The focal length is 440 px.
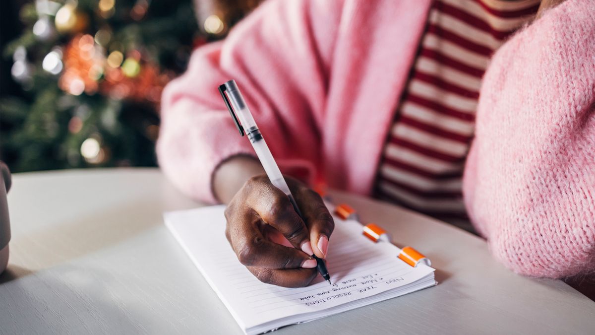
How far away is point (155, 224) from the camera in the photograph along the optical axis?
534mm

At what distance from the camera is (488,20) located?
0.67 m

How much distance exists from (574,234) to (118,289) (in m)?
0.40

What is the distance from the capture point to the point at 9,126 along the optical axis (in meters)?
1.67

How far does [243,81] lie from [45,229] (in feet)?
1.13

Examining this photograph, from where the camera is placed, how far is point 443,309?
363 mm

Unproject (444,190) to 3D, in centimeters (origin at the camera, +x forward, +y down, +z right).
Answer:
(74, 4, 25)

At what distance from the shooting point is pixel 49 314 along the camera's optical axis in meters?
0.35

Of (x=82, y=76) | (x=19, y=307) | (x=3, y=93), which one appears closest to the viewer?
(x=19, y=307)

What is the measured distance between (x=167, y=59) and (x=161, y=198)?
92 cm

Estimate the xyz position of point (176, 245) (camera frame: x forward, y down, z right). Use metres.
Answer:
(0.48, 0.09, -0.13)

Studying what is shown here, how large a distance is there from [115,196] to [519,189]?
20.2 inches

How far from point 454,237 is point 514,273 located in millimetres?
80

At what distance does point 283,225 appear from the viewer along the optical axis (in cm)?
38

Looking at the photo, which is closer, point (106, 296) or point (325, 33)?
point (106, 296)

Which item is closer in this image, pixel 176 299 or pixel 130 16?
pixel 176 299

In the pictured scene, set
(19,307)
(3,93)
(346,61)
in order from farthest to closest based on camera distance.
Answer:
(3,93) > (346,61) > (19,307)

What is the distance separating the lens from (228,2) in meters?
1.44

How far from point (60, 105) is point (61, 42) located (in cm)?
21

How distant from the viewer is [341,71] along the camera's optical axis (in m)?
0.69

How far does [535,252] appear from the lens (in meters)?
0.40

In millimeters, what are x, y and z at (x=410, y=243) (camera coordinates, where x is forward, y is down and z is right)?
(479, 83, 123)

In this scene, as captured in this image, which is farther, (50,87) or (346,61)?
(50,87)
